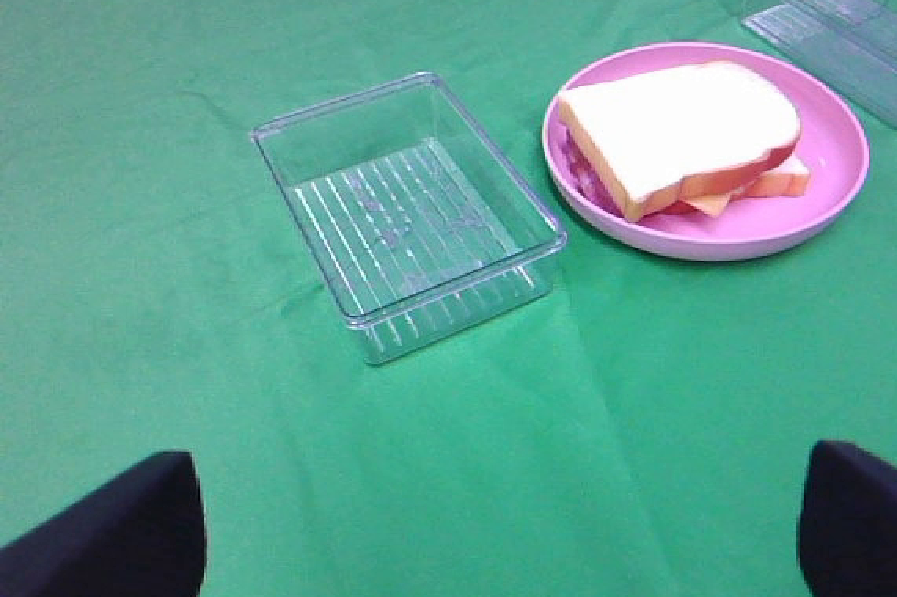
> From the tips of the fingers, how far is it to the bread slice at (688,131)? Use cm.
It's 42.9 cm.
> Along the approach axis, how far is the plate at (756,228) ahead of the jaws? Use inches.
14.7 in more.
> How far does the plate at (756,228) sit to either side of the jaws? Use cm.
That's 16.8 cm to the right.
